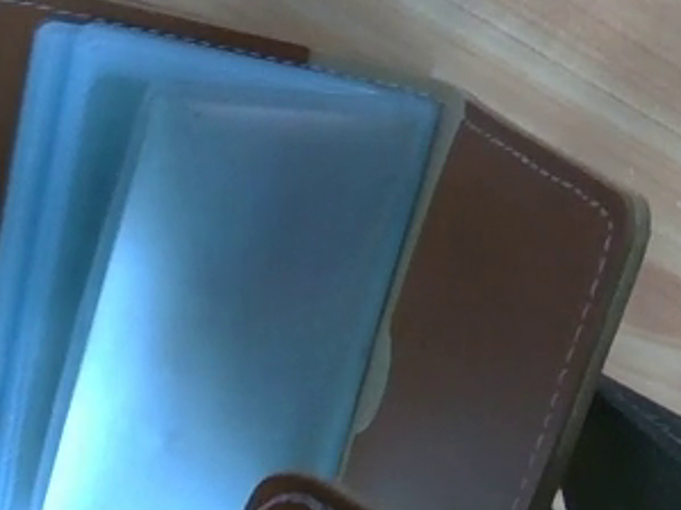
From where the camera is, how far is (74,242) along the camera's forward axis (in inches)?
6.01

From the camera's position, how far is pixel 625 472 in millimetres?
123

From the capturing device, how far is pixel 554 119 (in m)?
0.19

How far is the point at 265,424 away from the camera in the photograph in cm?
16.1

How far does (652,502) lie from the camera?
114mm

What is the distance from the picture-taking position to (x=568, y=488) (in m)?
0.14

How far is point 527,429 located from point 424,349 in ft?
0.09

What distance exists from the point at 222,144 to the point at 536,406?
0.198 ft

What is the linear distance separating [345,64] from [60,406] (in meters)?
0.08

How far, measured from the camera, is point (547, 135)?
0.634ft

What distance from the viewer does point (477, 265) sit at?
0.14 m

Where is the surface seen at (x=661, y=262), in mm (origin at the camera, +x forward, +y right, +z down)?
(210, 67, 2)

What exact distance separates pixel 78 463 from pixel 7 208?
0.140ft

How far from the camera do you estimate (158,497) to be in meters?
0.16

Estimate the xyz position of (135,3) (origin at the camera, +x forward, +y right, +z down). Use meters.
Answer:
(0.163, -0.035, -0.042)

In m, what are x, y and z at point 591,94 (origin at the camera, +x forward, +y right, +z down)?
(0.193, 0.048, -0.031)

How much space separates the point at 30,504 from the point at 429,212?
8.1 centimetres
